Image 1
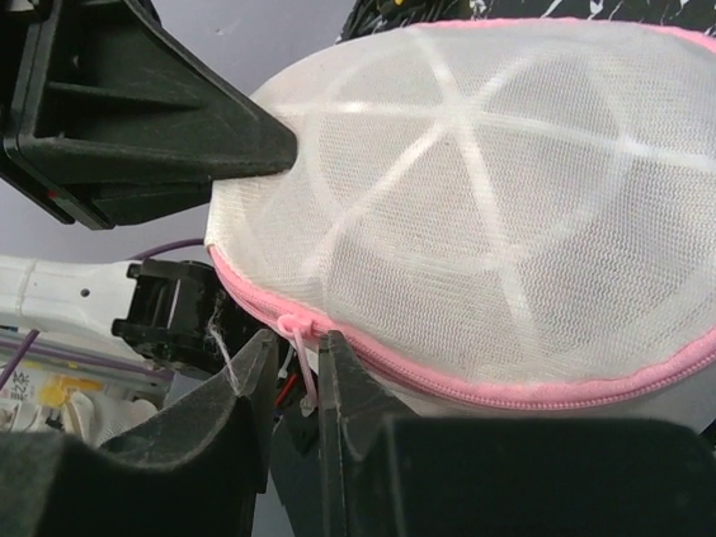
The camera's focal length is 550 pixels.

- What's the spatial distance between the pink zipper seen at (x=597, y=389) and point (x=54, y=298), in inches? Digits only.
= 15.9
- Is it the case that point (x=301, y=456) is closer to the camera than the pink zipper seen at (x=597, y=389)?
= Nope
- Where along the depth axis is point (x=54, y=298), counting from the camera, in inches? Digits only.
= 16.1
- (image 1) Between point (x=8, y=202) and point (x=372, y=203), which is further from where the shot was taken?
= point (x=8, y=202)
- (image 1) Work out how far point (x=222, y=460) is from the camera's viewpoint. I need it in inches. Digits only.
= 3.2
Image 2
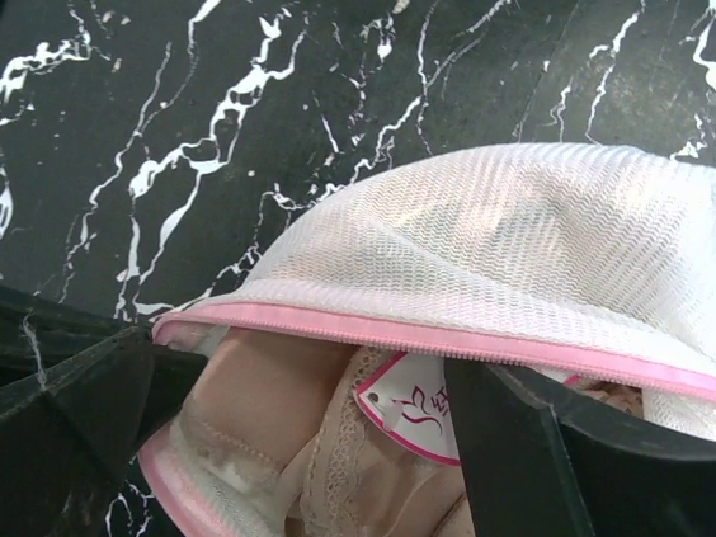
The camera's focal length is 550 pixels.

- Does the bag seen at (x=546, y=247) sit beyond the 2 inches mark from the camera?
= Yep
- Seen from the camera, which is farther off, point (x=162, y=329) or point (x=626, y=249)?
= point (x=162, y=329)
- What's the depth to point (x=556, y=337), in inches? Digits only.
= 4.4
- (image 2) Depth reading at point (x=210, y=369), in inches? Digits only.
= 6.1
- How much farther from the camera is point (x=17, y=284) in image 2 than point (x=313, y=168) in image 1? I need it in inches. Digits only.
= 4.5
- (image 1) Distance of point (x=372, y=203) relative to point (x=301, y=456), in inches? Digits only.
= 12.9
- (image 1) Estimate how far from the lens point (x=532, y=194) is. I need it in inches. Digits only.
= 5.5
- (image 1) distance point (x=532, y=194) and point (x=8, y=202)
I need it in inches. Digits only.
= 26.4
